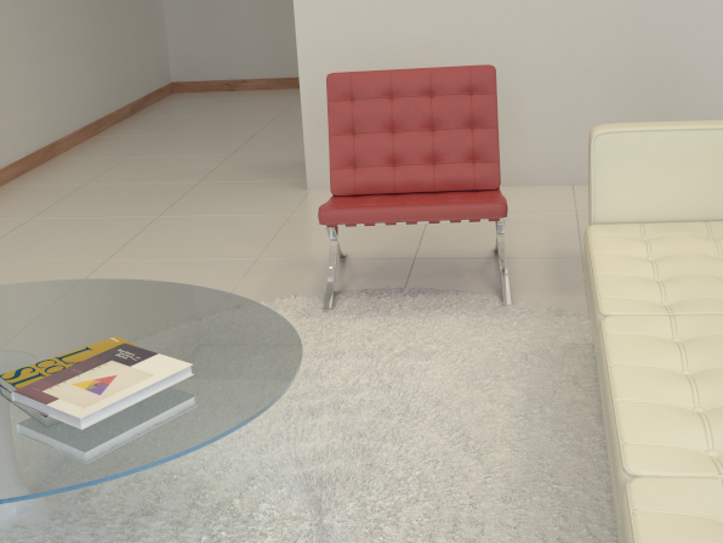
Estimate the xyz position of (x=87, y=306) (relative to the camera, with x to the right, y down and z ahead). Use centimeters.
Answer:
(-79, 10, 309)

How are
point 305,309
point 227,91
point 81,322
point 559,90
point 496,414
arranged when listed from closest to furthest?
point 81,322, point 496,414, point 305,309, point 559,90, point 227,91

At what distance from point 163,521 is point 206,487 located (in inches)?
6.8

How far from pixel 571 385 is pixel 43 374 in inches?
62.6

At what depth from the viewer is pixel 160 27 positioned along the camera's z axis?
903 centimetres

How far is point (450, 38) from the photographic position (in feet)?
17.8

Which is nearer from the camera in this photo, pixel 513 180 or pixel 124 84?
pixel 513 180

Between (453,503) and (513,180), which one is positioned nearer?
(453,503)

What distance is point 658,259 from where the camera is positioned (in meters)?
3.12

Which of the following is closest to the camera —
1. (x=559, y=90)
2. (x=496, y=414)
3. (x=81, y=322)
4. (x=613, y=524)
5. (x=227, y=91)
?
(x=613, y=524)

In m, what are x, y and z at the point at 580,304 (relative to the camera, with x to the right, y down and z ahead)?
(0.81, 0.12, 3.99)

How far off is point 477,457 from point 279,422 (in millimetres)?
620

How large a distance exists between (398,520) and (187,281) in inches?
81.7

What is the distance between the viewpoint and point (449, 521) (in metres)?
2.66

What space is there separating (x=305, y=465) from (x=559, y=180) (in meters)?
3.05

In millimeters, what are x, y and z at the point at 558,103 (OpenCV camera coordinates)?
(1006, -855, 5451)

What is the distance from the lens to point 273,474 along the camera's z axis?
2.93 meters

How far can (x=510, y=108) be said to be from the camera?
18.0 feet

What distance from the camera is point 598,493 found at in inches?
108

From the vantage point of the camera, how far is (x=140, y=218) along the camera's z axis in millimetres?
5482

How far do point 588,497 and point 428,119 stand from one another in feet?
6.57

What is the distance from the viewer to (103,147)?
7246mm
